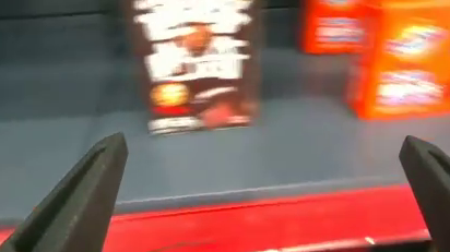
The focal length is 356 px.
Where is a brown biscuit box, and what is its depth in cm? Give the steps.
Position in the image: (190, 49)
Edges: (135, 47), (258, 47)
Size in the image = 258 − 135 = 123 px
Real size ≈ 10.0 cm
Depth = focal length × real size / size in the image = 356 × 10.0 / 123 = 28.9 cm
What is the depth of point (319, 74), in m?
0.43
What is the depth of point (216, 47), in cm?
29.5
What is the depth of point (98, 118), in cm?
34.8
